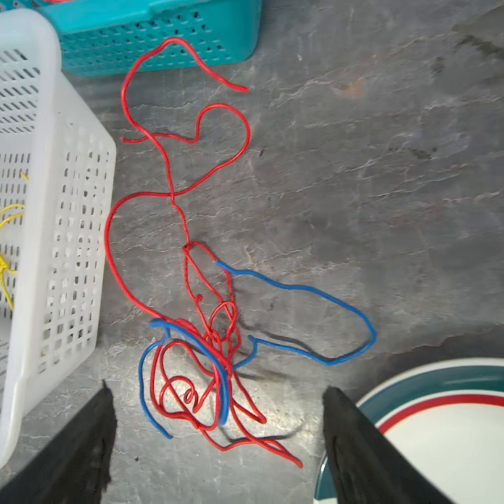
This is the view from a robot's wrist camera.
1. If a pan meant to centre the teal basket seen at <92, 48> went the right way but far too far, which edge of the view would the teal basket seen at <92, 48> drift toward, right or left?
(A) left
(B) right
(B) right
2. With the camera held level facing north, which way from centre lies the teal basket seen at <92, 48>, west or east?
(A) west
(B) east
(A) west
